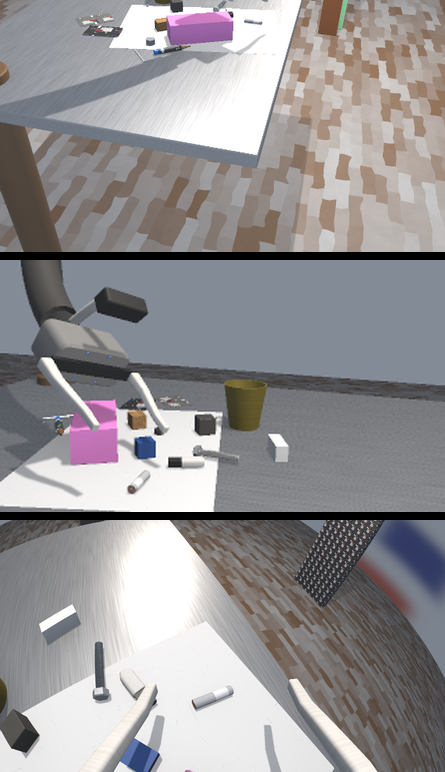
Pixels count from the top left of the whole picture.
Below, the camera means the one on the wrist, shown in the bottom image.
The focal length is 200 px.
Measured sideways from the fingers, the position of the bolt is 5 inches to the left.
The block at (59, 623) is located 8 inches from the end effector's fingertips.
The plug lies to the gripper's left.
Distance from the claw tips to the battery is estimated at 2 inches.
